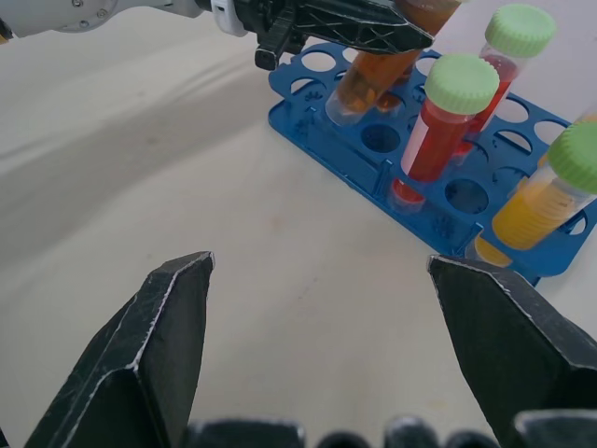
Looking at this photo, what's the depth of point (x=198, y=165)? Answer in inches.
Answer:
It's about 11.6 inches away.
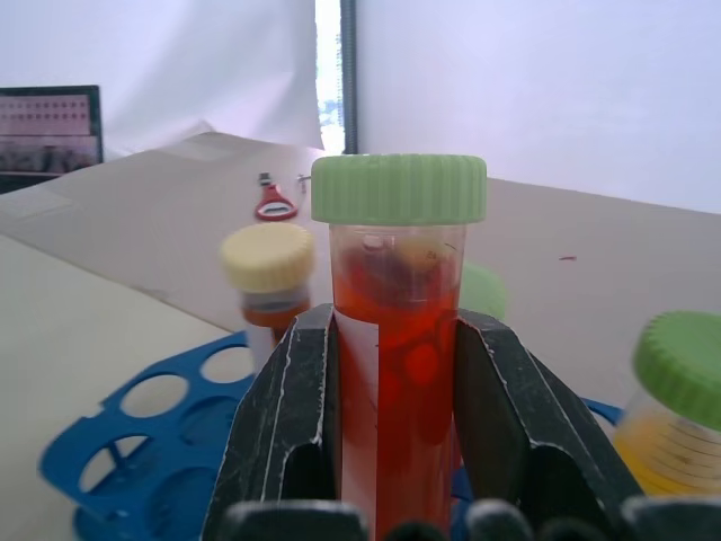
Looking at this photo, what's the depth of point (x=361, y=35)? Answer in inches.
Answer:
It's about 34.4 inches away.
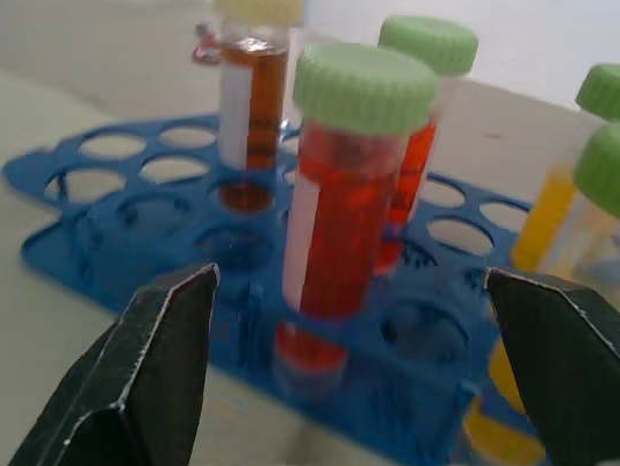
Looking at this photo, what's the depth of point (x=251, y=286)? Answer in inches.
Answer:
It's about 6.0 inches away.
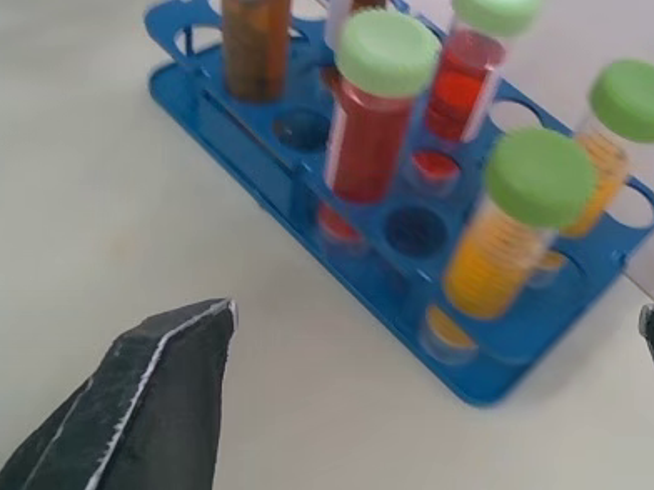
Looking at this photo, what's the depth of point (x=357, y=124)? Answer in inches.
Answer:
It's about 9.6 inches away.
